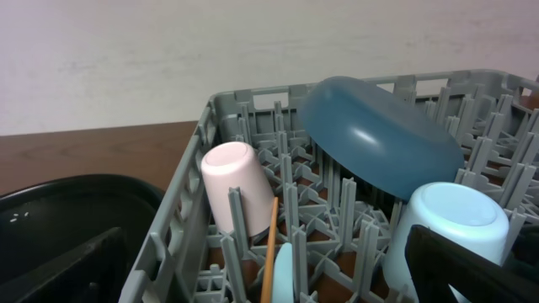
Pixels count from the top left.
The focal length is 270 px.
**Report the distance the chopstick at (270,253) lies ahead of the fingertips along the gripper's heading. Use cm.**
11.5 centimetres

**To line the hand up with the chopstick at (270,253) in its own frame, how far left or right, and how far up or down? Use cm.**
0.3 centimetres right, then 11.8 centimetres down

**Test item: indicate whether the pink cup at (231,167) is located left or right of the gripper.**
left

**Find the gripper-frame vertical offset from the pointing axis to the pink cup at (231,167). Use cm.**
5.2 centimetres down

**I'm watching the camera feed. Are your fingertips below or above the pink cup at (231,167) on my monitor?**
below

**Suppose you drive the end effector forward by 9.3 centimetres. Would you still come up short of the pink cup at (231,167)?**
yes

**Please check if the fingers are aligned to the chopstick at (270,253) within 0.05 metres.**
no

